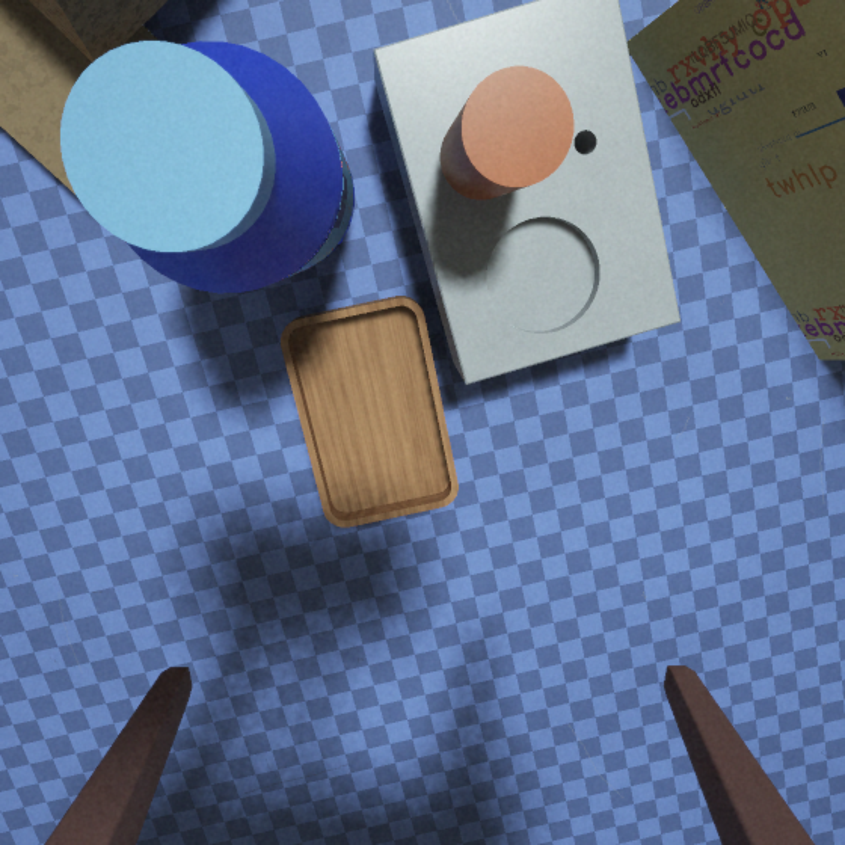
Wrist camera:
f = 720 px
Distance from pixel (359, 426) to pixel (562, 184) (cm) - 10 cm
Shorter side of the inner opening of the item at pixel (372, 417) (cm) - 4 cm
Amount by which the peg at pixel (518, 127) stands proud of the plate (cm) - 5 cm
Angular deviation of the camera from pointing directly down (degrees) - 15°
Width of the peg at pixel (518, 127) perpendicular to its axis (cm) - 2 cm
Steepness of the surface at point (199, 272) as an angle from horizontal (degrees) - 66°
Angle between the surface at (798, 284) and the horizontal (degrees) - 74°
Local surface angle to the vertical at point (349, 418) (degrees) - 90°
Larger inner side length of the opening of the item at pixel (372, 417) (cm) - 7 cm
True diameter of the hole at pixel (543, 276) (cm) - 3 cm
